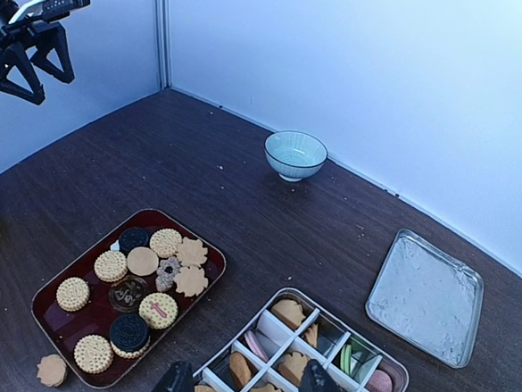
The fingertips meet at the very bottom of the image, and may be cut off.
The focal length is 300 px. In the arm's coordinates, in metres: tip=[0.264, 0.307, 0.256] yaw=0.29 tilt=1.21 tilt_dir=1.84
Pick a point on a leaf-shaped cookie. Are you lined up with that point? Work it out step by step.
Leaf-shaped cookie: at (192, 254)
Where the gripper would land if lowered straight down: below the picture
Error right in the picture ≈ -0.056 m
Error up in the picture ≈ 0.219 m
Picture right, in the arm's axes = (cos(yaw), sin(yaw)) = (cos(0.29), sin(0.29)) = (0.958, 0.286)
Picture up, in the arm's axes = (-sin(yaw), cos(yaw)) = (-0.286, 0.958)
Move = error right * picture right + error up * picture up = -0.056 * (0.958, 0.286) + 0.219 * (-0.286, 0.958) = (-0.116, 0.194) m
Target = tip + move = (0.264, 0.307) + (-0.116, 0.194) = (0.148, 0.501) m
Distance to move = sqrt((-0.116)^2 + 0.194^2) = 0.226 m
Lined up (within 0.02 m)? 0.226 >= 0.02, so no
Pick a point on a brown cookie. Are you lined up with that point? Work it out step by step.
Brown cookie: at (241, 374)
Where the gripper would land if lowered straight down: below the picture
Error right in the picture ≈ 0.008 m
Error up in the picture ≈ 0.055 m
Picture right, in the arm's axes = (cos(yaw), sin(yaw)) = (cos(0.29), sin(0.29)) = (0.958, 0.286)
Picture up, in the arm's axes = (-sin(yaw), cos(yaw)) = (-0.286, 0.958)
Move = error right * picture right + error up * picture up = 0.008 * (0.958, 0.286) + 0.055 * (-0.286, 0.958) = (-0.008, 0.055) m
Target = tip + move = (0.264, 0.307) + (-0.008, 0.055) = (0.256, 0.362) m
Distance to move = sqrt((-0.008)^2 + 0.055^2) = 0.056 m
Lined up (within 0.02 m)? 0.056 >= 0.02, so no
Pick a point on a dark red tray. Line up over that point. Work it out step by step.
Dark red tray: at (64, 328)
Where the gripper would land if lowered straight down: below the picture
Error right in the picture ≈ -0.214 m
Error up in the picture ≈ 0.098 m
Picture right, in the arm's axes = (cos(yaw), sin(yaw)) = (cos(0.29), sin(0.29)) = (0.958, 0.286)
Picture up, in the arm's axes = (-sin(yaw), cos(yaw)) = (-0.286, 0.958)
Move = error right * picture right + error up * picture up = -0.214 * (0.958, 0.286) + 0.098 * (-0.286, 0.958) = (-0.233, 0.033) m
Target = tip + move = (0.264, 0.307) + (-0.233, 0.033) = (0.031, 0.340) m
Distance to move = sqrt((-0.233)^2 + 0.033^2) = 0.235 m
Lined up before moving (within 0.02 m)? 0.235 >= 0.02, so no
